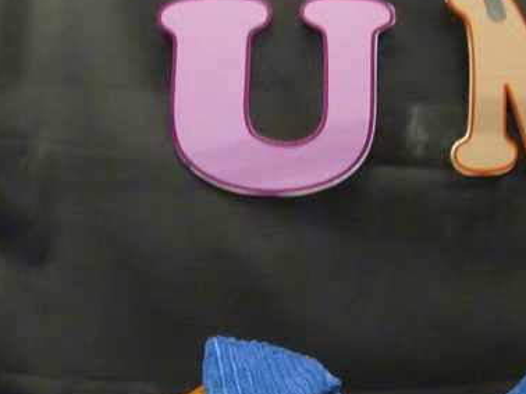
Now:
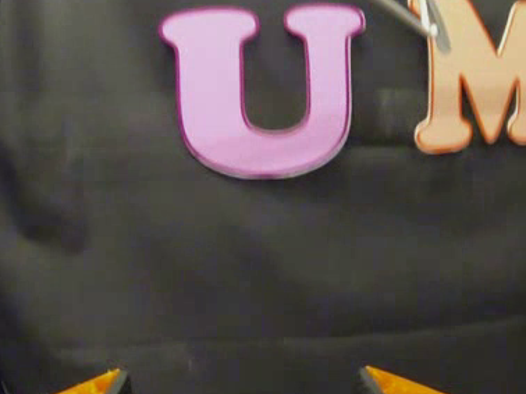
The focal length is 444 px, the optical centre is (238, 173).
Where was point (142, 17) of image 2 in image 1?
[142, 3]
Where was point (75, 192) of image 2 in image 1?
[42, 194]
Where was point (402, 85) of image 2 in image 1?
[437, 98]
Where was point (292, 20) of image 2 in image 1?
[311, 11]
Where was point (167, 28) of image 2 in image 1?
[167, 14]
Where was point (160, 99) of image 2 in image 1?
[152, 96]
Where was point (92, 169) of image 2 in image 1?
[64, 168]
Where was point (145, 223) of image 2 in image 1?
[118, 237]
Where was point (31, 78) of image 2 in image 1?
[11, 60]
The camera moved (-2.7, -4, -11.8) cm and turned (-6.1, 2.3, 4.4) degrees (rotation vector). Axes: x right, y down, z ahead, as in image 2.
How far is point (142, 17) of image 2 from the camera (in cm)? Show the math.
Same point in image 1: (142, 3)
Lens distortion: too large to triangulate
Estimated depth ≈ 63.7 cm
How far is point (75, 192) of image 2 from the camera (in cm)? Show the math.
Same point in image 1: (42, 194)
Lens distortion: too large to triangulate
Estimated depth ≈ 65.0 cm
